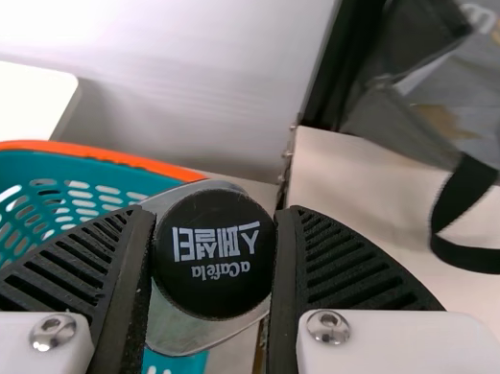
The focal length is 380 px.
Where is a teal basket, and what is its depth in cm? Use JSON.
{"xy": [7, 201], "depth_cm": 38.8}
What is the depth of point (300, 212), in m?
0.121
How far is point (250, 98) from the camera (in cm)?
69.2
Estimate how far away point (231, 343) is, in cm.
46.8
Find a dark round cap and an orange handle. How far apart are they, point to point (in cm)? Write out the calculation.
Dark round cap: pixel (214, 240), depth ≈ 11.3 cm
Orange handle: pixel (181, 174), depth ≈ 37.2 cm
Offset across the image ≈ 5.7 cm
Depth offset = 37.2 - 11.3 = 25.9 cm
Total distance = √(offset across the image² + depth offset²) = √(5.7² + 25.9²) = 26.5 cm
